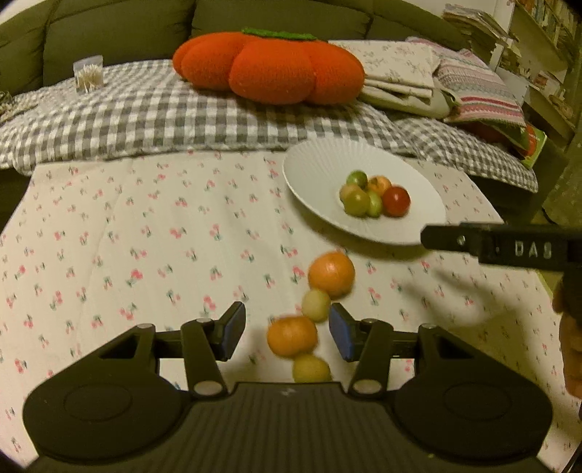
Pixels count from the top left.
Estimate the green tomato @ 356,204's real width, not how big it looks in the image. Report lengths in cm. A rough figure will do. 3
i need the depth for the green tomato @ 356,204
Report lengths in cm. A rough figure will do. 29
depth check: the white fluted plate @ 318,166 vs the cherry-print cloth @ 110,247, which is farther white fluted plate
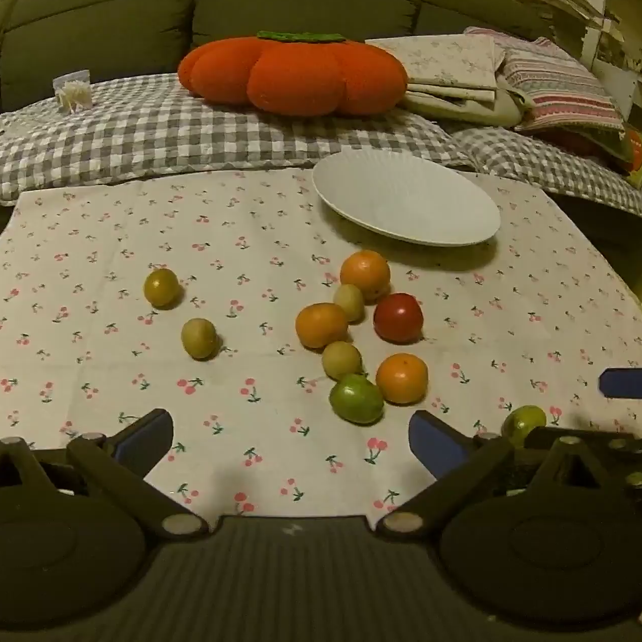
i need the depth for the red tomato @ 399,316
Report lengths in cm. A rough figure will do. 26
depth check: the green fruit @ 357,401 vs the white plate @ 410,198, which is farther white plate
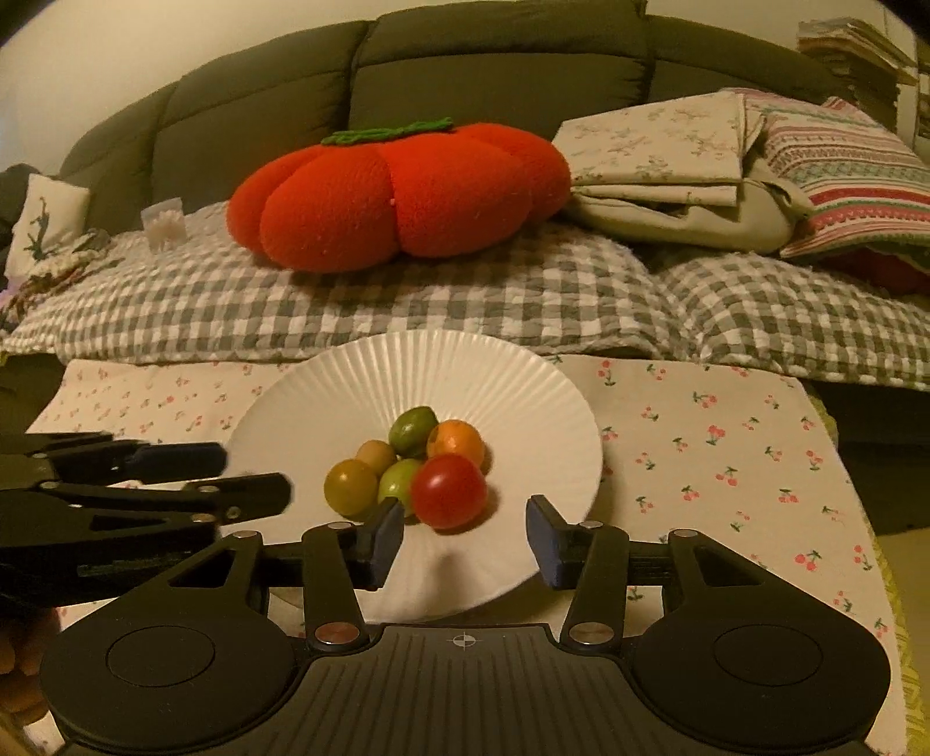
i need the depth for the orange @ 453,437
Report lengths in cm. A rough figure will do. 23
depth check: the white plate @ 340,400 vs the red tomato @ 447,489, which is farther white plate
